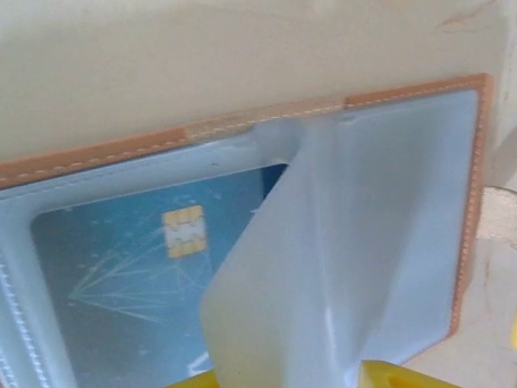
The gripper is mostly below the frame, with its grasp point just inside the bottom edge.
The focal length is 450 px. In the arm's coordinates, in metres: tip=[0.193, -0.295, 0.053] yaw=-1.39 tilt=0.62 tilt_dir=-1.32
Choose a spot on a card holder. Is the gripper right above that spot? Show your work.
Card holder: at (25, 368)
Going straight down, the gripper lands at: (284, 359)
Gap right in the image ≈ -0.047 m
Gap up in the image ≈ 0.008 m (as if seen from straight overhead; perspective puts the point's pixel below the landing spot)
Image right, in the arm's axes = (cos(yaw), sin(yaw)) = (cos(-1.39), sin(-1.39)) = (0.180, -0.984)
Image up, in the arm's axes = (-sin(yaw), cos(yaw)) = (0.984, 0.180)
Move = gap right * image right + gap up * image up = -0.047 * (0.180, -0.984) + 0.008 * (0.984, 0.180) = (-0.001, 0.048) m
New position = tip + move = (0.193, -0.295) + (-0.001, 0.048) = (0.192, -0.247) m
Length of the move = sqrt((-0.001)^2 + 0.048^2) = 0.048 m
Lined up (within 0.02 m)? 0.048 >= 0.02, so no
